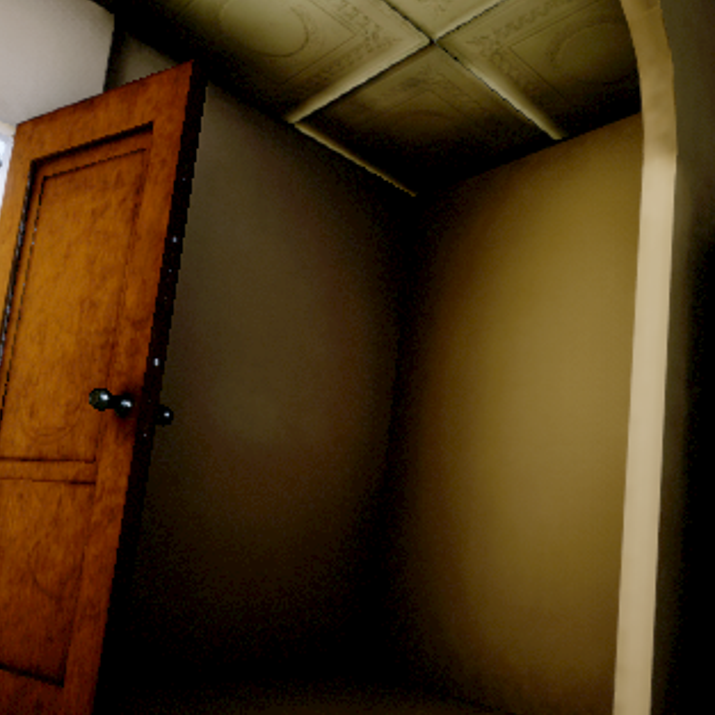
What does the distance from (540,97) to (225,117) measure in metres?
1.48

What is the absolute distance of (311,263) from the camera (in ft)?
12.9

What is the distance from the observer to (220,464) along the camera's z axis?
3.41 m

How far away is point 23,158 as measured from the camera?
9.43ft

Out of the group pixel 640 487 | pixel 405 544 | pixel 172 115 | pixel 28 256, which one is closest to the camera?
pixel 640 487

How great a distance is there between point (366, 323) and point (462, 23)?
1582 mm

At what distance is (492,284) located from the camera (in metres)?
3.84

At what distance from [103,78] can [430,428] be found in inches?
86.5

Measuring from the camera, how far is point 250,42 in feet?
11.1

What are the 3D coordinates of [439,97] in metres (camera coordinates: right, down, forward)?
(0.40, -1.19, 3.57)

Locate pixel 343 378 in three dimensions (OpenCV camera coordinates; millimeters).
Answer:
(-63, 132, 3973)

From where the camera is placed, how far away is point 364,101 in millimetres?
3685

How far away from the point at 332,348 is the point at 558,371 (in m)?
1.21

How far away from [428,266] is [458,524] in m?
1.51

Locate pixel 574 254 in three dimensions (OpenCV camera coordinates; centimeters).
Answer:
(104, -47, 350)

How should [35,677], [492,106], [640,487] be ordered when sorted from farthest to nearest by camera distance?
[492,106], [35,677], [640,487]

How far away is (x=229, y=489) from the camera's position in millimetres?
3418

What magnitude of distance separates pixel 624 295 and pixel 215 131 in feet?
6.71

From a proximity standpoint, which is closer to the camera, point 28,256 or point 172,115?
point 172,115

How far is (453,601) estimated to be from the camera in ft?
11.4

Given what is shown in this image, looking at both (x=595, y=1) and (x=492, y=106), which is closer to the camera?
(x=595, y=1)

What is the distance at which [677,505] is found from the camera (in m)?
1.93

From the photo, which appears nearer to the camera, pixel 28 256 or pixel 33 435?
pixel 33 435
